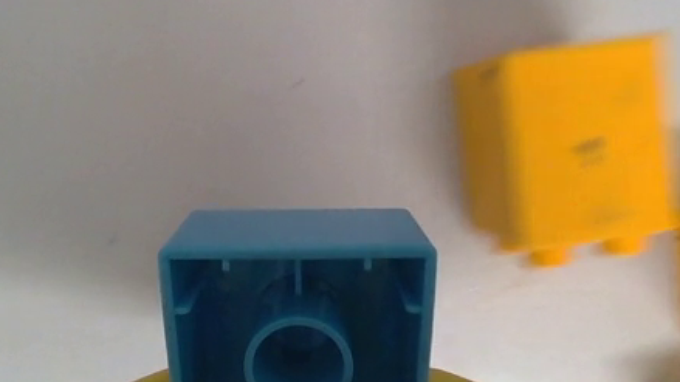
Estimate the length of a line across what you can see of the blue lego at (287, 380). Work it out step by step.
Actual span ~ 2.9 cm
Endpoints: (172, 380), (426, 380)
Span in the image = 426 - 172 = 254 px
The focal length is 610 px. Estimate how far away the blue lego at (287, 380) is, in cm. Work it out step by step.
Distance from the camera = focal length * actual span / span in the image = 610 * 2.9 / 254 = 7.0 cm
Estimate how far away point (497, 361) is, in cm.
15.1
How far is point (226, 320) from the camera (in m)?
0.079
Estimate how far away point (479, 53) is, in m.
0.145
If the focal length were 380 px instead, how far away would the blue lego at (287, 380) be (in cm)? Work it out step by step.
Distance from the camera = focal length * actual span / span in the image = 380 * 2.9 / 254 = 4.3 cm
